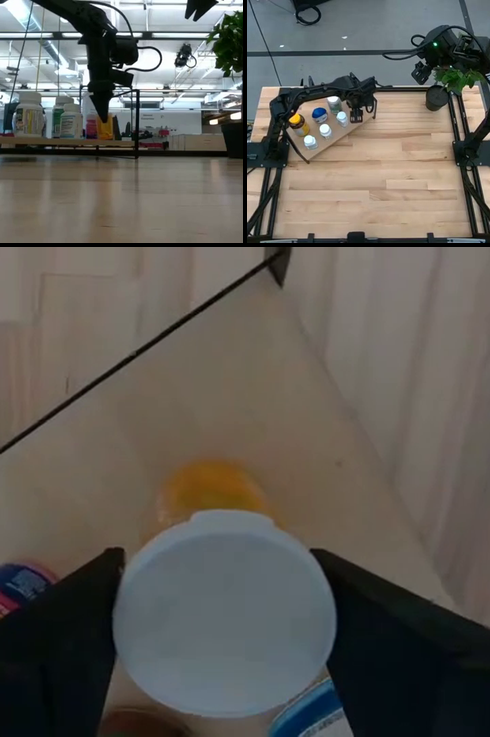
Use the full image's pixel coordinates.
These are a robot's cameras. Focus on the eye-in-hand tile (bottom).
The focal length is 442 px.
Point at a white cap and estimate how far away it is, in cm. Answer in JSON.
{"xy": [223, 614], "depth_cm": 8.6}
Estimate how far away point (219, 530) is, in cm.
8.3
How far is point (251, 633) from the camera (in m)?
0.086
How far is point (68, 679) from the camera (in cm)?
6.5
